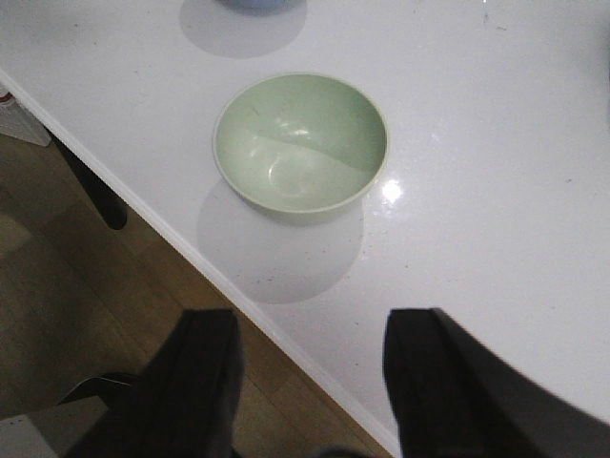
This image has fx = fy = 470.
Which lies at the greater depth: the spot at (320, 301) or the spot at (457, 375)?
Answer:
the spot at (320, 301)
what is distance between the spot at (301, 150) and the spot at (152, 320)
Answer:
about 86.1 centimetres
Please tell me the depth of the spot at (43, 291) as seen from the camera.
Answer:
about 117.1 centimetres
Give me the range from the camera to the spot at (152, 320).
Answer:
about 113.9 centimetres
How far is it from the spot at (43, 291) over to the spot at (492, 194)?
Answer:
about 112.9 centimetres
